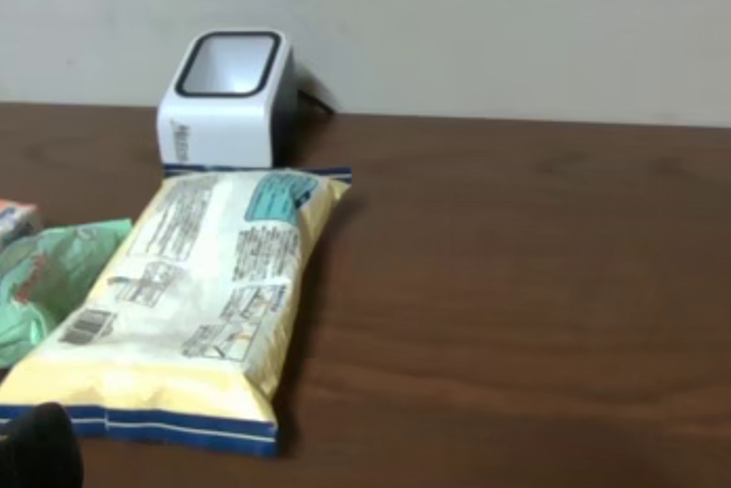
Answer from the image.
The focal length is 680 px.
tool tip to the snack bag at column 160, row 363: 23.7 centimeters.
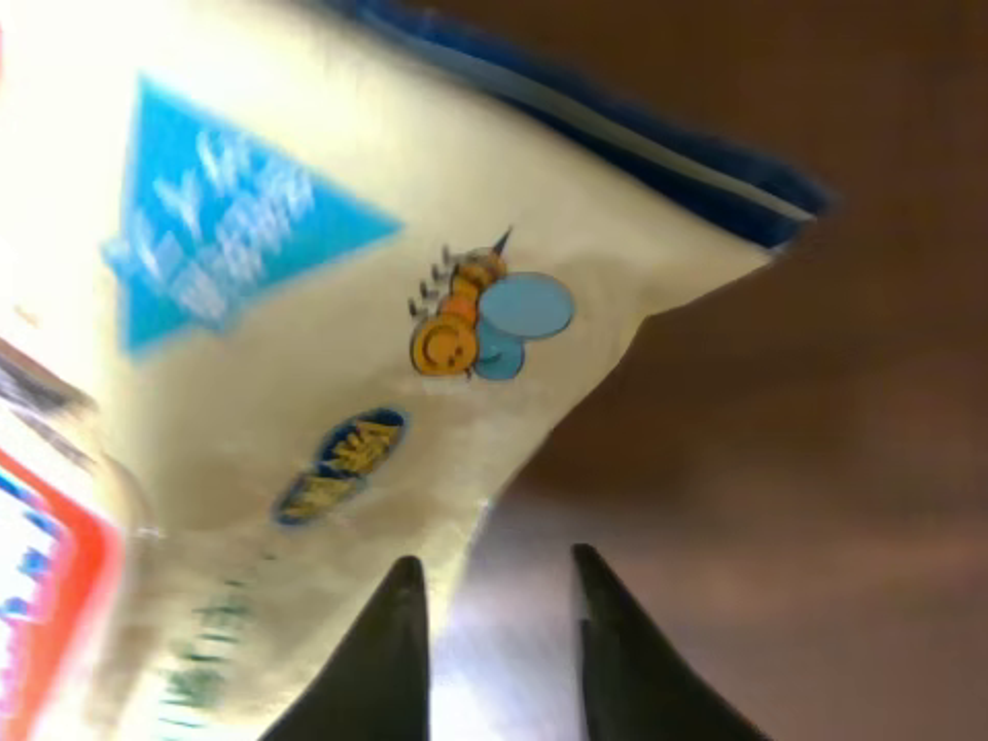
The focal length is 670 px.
tool tip to the large snack bag at column 334, row 274: 5.8 centimeters.
